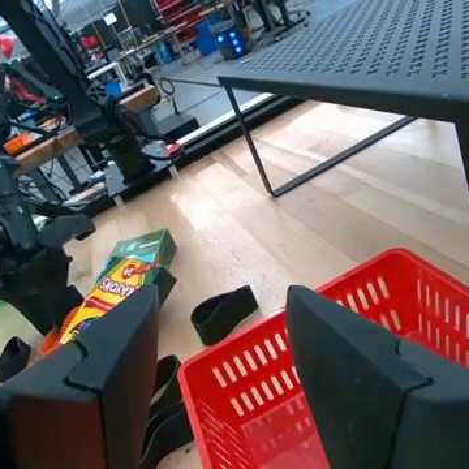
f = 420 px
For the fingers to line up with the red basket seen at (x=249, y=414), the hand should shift 2.7 cm right.
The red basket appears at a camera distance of 25.9 cm.
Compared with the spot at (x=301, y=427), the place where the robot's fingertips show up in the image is higher.
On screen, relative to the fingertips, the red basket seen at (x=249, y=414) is lower.
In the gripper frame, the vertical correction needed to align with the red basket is 14.1 cm down.
